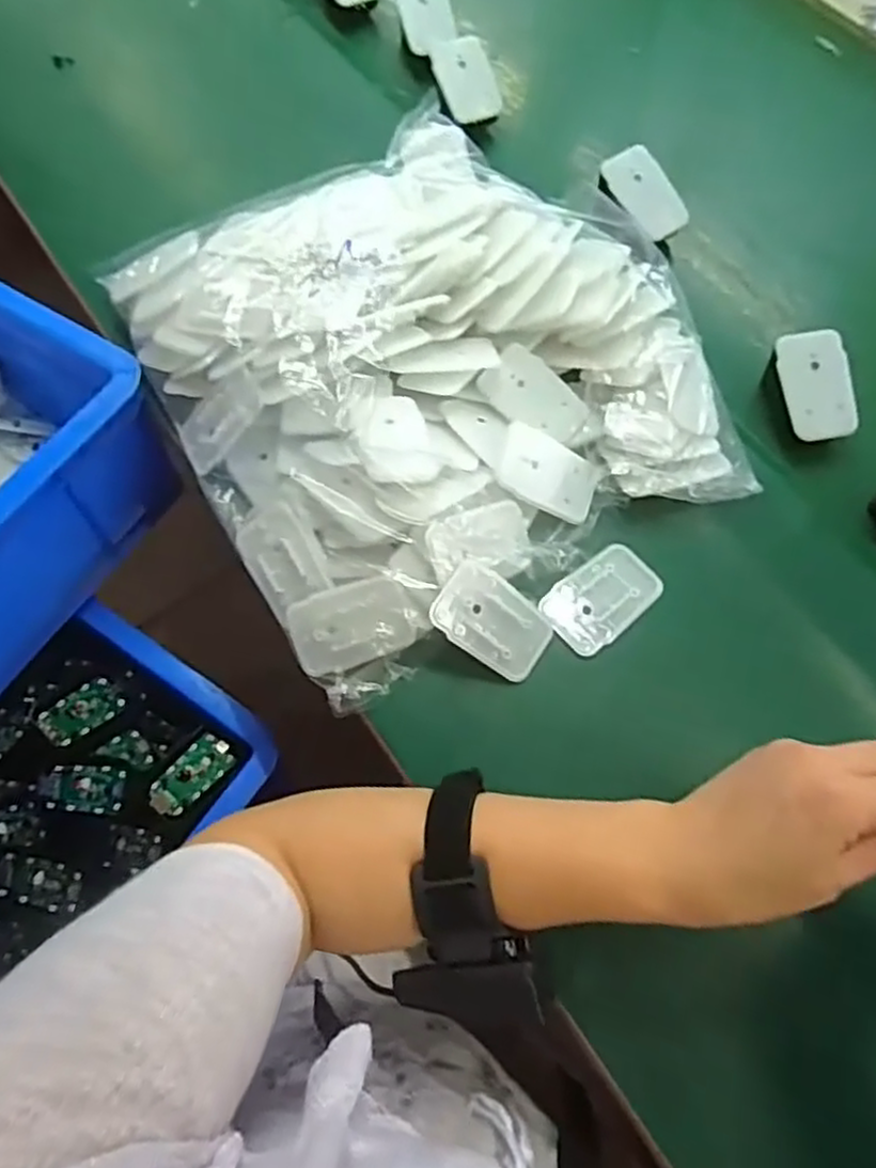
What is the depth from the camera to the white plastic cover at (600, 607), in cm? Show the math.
Edges: (558, 636), (641, 559)
True span parallel to the image plane ≈ 6.8 cm
Span in pixels = sqrt((641 - 558)^2 + (636 - 559)^2) = 113 px
Focal length ≈ 760 px
Depth = focal length * true span / span in pixels = 760 * 6.8 / 113 = 45.7 cm
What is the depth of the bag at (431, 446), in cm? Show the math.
Edges: (275, 194), (519, 682)
True span parallel to the image plane ≈ 34.4 cm
Span in pixels = sqrt((519 - 275)^2 + (682 - 194)^2) = 546 px
Depth = focal length * true span / span in pixels = 760 * 34.4 / 546 = 47.9 cm
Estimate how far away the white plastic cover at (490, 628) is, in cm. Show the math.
Edges: (442, 586), (542, 654)
True span parallel to the image plane ≈ 7.0 cm
Span in pixels = sqrt((542 - 442)^2 + (654 - 586)^2) = 121 px
Depth = focal length * true span / span in pixels = 760 * 7.0 / 121 = 44.0 cm
